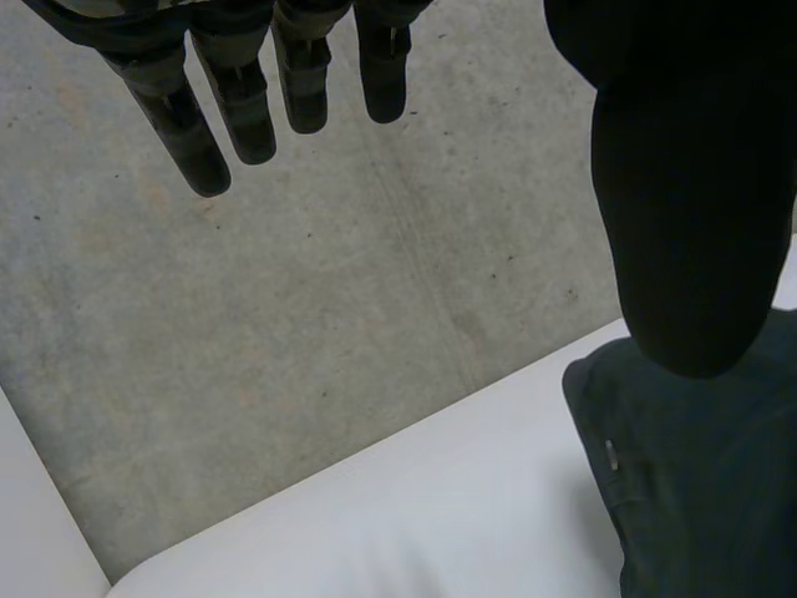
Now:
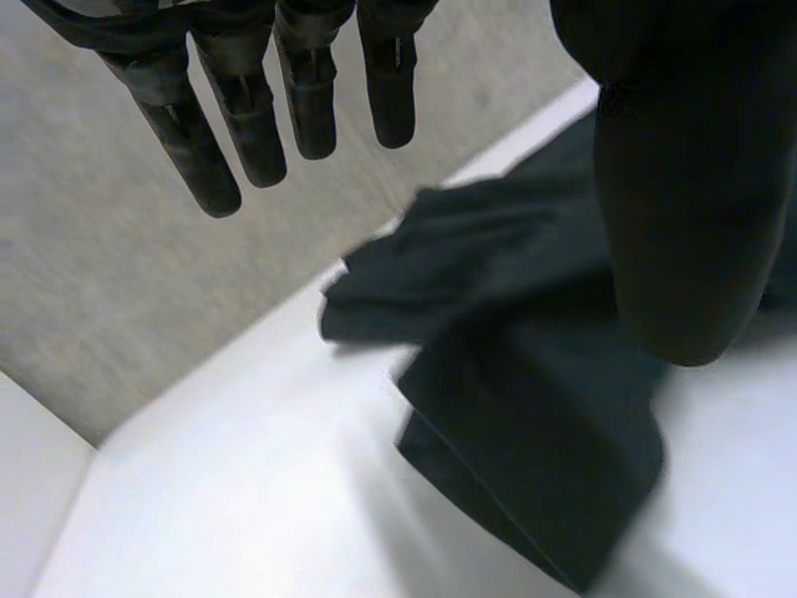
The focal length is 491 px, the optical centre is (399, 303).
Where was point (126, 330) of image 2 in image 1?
[180, 461]
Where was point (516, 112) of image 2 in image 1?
[602, 314]
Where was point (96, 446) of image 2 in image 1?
[111, 582]
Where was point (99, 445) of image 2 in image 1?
[114, 582]
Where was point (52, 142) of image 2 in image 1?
[173, 275]
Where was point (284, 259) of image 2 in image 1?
[350, 419]
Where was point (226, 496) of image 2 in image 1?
out of view
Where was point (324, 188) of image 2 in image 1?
[404, 357]
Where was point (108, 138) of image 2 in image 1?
[221, 280]
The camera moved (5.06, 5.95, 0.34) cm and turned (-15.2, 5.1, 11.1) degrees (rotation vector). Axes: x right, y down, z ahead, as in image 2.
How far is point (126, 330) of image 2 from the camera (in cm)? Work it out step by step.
In image 1: (180, 461)
Lens distortion: small
Without the rotation = (180, 461) rotated by (15.2, -5.1, -11.1) degrees = (162, 372)
Disparity in y = 372 - 330 = 42 px
Pixels from centre = 372 - 303 = 69 px
Depth = (focal length * move down - pixels from centre * move ahead) / disparity = (491 * 5.95 - 69 * 0.34) / 42 = (2921.45 - 23.46) / 42 = 2897.99 / 42 = 69.0 cm
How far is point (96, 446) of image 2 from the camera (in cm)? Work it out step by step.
In image 1: (111, 582)
Lens distortion: small
Without the rotation = (111, 582) rotated by (15.2, -5.1, -11.1) degrees = (133, 487)
Disparity in y = 487 - 446 = 41 px
Pixels from centre = 487 - 303 = 184 px
Depth = (focal length * move down - pixels from centre * move ahead) / disparity = (491 * 5.95 - 184 * 0.34) / 41 = (2921.45 - 62.56) / 41 = 2858.89 / 41 = 69.7 cm
